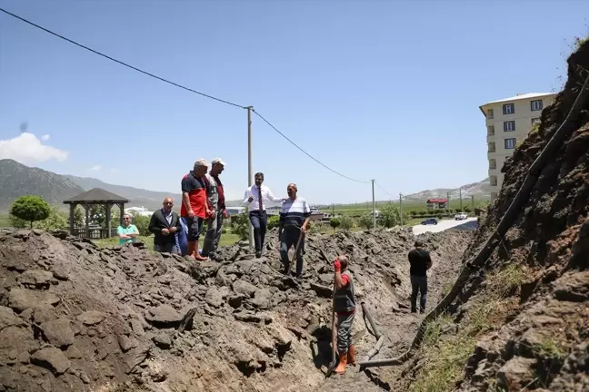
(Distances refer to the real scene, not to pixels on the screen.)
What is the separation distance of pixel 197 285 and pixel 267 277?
164 cm

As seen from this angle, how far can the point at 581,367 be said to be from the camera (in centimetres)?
259

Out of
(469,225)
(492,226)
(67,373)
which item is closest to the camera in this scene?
(67,373)

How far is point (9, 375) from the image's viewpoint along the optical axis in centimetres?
431

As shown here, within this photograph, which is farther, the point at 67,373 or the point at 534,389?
the point at 67,373

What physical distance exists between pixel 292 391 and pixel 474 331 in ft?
10.2

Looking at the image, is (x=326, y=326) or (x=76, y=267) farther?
(x=326, y=326)

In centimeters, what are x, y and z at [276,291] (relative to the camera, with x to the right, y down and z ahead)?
(-32, 173, 823)

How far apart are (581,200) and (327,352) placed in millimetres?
4895

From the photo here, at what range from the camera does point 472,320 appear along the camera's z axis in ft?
15.2

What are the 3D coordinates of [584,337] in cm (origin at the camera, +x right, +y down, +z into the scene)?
(175, 85, 275)

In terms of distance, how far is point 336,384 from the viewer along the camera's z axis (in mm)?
6898

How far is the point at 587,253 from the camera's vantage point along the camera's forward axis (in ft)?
11.1

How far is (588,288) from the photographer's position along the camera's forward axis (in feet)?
10.2

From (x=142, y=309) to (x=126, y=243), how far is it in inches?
80.4

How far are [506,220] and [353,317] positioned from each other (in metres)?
2.80

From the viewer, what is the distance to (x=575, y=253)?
11.4ft

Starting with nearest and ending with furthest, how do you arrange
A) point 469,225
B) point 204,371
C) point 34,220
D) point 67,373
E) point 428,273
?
point 67,373 < point 204,371 < point 428,273 < point 34,220 < point 469,225

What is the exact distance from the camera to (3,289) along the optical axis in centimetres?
511

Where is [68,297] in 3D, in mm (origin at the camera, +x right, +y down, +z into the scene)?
(-2671, 1199, 5387)

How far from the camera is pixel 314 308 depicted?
8.36 metres

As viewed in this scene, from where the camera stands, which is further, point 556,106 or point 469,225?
point 469,225

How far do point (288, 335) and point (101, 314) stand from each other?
3043 millimetres
